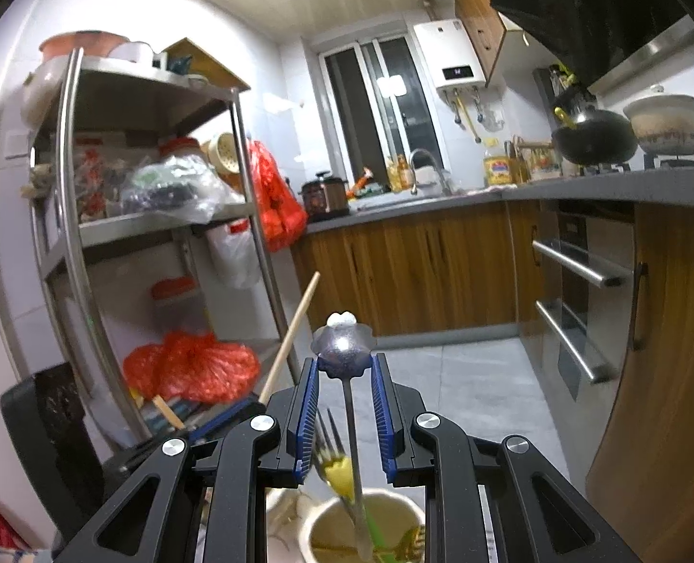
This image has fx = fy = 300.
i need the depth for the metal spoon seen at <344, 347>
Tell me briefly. Approximately 11.6 centimeters.
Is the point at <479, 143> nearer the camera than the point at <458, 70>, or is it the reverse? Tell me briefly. Closer: the point at <458, 70>
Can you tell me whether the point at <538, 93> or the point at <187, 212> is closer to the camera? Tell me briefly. The point at <187, 212>, by the look of it.
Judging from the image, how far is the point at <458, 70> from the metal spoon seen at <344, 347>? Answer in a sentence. It's about 203.8 centimeters.
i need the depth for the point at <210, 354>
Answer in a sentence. I'd say 65.1 centimeters.
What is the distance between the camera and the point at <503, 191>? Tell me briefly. Maybe 117.5 centimeters.
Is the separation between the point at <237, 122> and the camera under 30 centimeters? No
